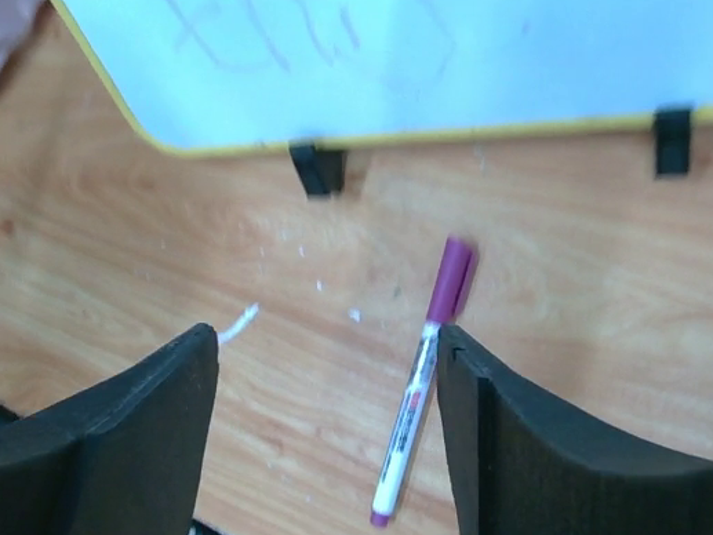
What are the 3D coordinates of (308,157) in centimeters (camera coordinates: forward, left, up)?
(28.7, 2.4, 5.3)

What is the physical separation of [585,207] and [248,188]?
7.11 inches

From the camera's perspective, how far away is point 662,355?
24.9 cm

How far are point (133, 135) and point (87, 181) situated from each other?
46mm

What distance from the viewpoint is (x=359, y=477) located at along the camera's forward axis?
29.6cm

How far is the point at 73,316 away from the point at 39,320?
0.03 meters

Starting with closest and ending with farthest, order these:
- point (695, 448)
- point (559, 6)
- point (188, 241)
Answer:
point (559, 6), point (695, 448), point (188, 241)

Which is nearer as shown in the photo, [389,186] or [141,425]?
[141,425]

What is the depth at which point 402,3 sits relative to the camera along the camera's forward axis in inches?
8.96

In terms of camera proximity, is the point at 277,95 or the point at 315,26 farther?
the point at 277,95

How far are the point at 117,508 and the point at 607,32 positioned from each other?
8.51 inches

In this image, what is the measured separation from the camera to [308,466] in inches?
12.08

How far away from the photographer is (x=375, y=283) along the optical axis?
11.90 inches

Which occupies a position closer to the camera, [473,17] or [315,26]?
[473,17]

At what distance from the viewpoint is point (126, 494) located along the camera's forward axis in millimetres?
87

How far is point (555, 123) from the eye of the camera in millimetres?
247

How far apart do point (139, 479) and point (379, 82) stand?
0.669 feet

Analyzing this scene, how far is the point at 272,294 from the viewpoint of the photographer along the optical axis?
12.81 inches

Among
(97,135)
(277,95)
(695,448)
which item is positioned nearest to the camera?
(695,448)

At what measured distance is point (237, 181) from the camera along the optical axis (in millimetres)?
342

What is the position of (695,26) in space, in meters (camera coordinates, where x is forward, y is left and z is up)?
(0.204, -0.117, 0.083)

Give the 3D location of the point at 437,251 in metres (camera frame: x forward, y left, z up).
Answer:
(0.291, -0.040, 0.008)

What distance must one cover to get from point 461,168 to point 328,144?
6.6 cm
